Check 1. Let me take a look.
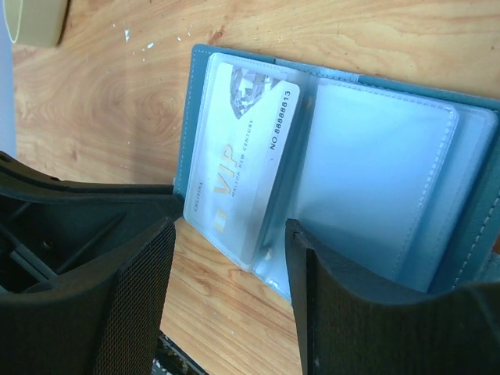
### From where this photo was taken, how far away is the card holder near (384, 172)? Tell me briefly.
Around 0.113 meters.

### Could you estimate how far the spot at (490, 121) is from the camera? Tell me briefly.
About 0.091 meters from the camera.

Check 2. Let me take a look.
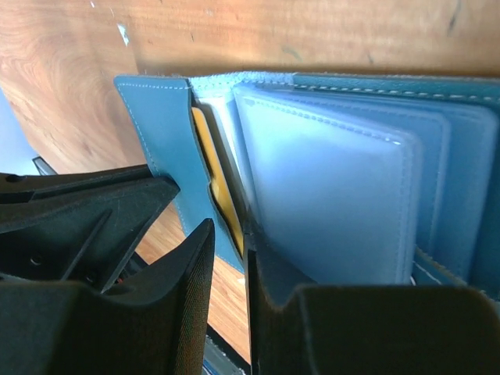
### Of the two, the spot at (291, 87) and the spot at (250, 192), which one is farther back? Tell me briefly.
The spot at (250, 192) is the more distant one.

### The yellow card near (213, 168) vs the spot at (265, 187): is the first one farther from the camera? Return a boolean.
true

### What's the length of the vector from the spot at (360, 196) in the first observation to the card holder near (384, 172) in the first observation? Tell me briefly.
Looks like 0.013 meters.

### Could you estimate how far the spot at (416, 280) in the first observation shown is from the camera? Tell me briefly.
Roughly 0.108 meters from the viewpoint.

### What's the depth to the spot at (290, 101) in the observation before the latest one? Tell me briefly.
0.135 meters, roughly.

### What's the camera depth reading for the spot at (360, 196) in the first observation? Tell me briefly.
I'd say 0.121 meters.

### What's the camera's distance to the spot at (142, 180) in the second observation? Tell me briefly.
Roughly 0.175 meters from the viewpoint.

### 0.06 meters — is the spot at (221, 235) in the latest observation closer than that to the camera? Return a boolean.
false

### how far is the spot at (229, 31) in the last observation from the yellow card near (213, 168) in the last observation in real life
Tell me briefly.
Looks like 0.052 meters.

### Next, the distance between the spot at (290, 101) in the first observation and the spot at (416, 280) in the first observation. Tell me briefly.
About 0.079 meters apart.

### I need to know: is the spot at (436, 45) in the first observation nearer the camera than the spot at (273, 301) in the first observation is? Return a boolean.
true

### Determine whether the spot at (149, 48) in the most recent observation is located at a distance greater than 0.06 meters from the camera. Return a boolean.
true

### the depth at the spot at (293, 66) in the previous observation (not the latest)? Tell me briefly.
About 0.148 meters.

